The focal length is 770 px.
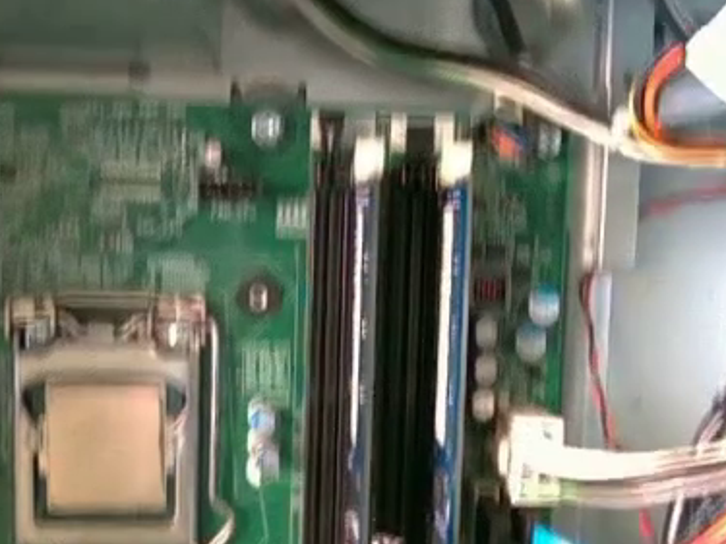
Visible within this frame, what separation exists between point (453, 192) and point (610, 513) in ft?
0.365

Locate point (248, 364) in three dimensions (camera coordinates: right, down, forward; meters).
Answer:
(-0.030, 0.024, 0.199)

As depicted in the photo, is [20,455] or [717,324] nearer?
[20,455]

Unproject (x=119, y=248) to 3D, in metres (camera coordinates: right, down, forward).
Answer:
(-0.062, -0.006, 0.193)

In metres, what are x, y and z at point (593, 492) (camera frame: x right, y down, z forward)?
(0.051, 0.049, 0.173)

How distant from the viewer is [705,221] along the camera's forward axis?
0.227 meters

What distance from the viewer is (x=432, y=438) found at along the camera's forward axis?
0.190 metres

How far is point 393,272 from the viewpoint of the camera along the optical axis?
0.195m

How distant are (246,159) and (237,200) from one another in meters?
0.011

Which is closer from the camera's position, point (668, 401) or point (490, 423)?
point (490, 423)

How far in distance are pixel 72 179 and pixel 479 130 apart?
10.5 centimetres

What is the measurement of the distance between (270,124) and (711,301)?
138 millimetres

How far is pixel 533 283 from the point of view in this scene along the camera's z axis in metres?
0.205

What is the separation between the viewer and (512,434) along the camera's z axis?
188 mm

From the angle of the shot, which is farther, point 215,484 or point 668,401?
point 668,401

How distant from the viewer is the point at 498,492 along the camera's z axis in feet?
0.652

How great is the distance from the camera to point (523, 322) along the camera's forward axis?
0.663 ft

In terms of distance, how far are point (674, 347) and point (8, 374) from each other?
185 millimetres

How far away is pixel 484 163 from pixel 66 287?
11.3 cm

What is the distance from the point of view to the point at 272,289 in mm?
198

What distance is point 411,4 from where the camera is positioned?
0.210 meters
